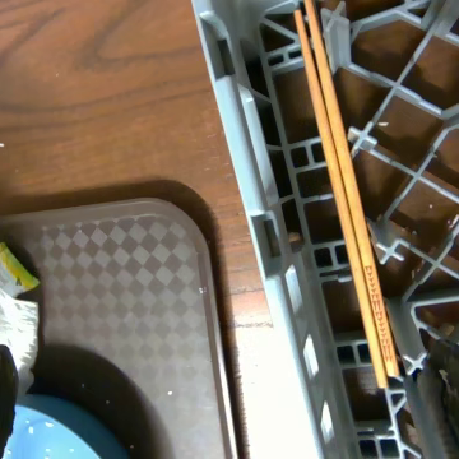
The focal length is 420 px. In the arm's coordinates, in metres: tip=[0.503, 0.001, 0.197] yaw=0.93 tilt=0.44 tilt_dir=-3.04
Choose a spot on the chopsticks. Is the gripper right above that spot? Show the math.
Chopsticks: pixel (351, 218)
Where the gripper would land: (283, 276)
Error right in the picture ≈ 0.030 m
Error up in the picture ≈ 0.023 m
Picture right, in the arm's axes = (cos(yaw), sin(yaw)) = (cos(0.93), sin(0.93)) = (0.598, 0.802)
Picture up, in the arm's axes = (-sin(yaw), cos(yaw)) = (-0.802, 0.598)
Move = error right × picture right + error up × picture up = 0.030 × (0.598, 0.802) + 0.023 × (-0.802, 0.598) = (-0.001, 0.038) m
New position = tip + move = (0.503, 0.001) + (-0.001, 0.038) = (0.502, 0.039) m
Length of the move = √((-0.001)² + 0.038²) = 0.038 m
Lined up (within 0.02 m)? 0.038 ≥ 0.02, so no
